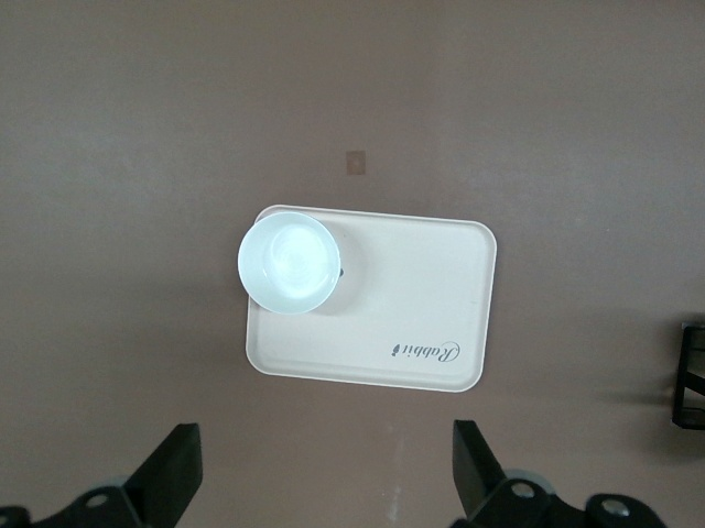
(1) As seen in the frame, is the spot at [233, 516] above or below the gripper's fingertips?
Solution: below
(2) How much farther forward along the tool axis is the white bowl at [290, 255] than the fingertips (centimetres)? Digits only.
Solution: 37.3
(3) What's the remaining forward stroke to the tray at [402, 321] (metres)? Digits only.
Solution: 0.383
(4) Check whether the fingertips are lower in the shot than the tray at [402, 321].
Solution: yes
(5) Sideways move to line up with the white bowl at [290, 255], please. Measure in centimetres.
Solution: 7.2 left
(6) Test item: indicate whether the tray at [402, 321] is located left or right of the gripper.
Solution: right
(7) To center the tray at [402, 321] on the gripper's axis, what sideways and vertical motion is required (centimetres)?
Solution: 7.0 right / 4.0 down
